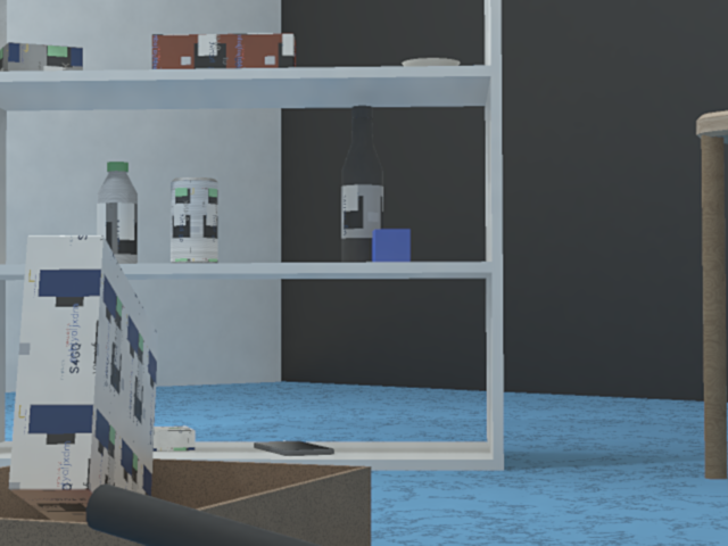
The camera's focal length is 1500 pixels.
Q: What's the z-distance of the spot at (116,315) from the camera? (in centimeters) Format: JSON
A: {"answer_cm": 118.8}
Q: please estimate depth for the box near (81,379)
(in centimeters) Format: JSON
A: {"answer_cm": 110.3}
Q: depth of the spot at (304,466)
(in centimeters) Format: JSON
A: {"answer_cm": 131.1}
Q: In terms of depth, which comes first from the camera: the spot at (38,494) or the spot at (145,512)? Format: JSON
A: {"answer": "spot at (145,512)"}
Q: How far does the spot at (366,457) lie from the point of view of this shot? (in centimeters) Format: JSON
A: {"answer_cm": 202.7}
